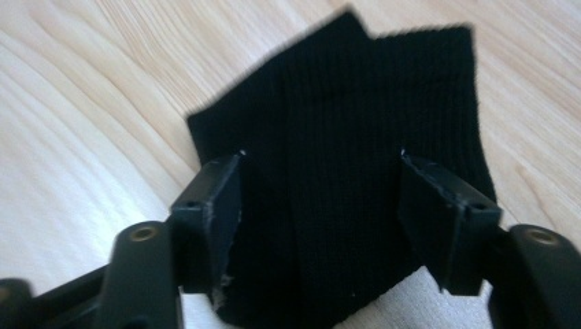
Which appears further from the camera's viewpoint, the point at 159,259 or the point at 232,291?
the point at 232,291

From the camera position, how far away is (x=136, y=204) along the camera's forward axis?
109 mm

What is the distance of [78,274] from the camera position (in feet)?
0.331

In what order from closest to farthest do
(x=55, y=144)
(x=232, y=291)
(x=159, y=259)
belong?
(x=159, y=259) < (x=232, y=291) < (x=55, y=144)

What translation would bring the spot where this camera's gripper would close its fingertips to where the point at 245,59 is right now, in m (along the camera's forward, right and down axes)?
(0.019, -0.028, -0.053)

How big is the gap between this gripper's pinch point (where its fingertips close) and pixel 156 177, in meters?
0.059

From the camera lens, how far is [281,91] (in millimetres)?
98

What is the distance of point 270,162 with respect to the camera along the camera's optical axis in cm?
9.6

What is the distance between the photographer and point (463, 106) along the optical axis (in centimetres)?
9.4

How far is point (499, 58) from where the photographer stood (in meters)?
0.137

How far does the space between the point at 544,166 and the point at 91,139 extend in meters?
0.182

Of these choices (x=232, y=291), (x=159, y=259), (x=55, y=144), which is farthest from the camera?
(x=55, y=144)

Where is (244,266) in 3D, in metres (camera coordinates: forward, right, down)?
(0.087, -0.013, 0.030)

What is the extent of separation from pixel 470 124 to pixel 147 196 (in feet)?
0.375

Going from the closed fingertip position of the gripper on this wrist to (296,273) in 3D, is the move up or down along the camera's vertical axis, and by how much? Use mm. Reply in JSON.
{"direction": "down", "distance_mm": 25}

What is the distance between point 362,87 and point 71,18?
0.442 ft

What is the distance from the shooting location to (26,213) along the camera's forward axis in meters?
0.107

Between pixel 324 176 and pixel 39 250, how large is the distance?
4.02 inches

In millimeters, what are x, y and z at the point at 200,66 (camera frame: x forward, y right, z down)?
(129, -39, -42)

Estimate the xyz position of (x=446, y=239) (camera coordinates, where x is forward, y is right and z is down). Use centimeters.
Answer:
(6.7, 3.5, 1.7)

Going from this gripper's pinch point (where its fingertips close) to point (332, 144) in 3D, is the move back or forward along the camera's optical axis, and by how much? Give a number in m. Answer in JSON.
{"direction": "back", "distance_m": 0.018}

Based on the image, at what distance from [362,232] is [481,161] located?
45mm

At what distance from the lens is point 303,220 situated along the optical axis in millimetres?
89

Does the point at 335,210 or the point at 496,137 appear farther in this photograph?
the point at 496,137

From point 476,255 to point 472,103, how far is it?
53mm

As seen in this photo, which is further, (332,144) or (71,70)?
(71,70)

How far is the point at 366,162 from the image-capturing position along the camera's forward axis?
93 mm
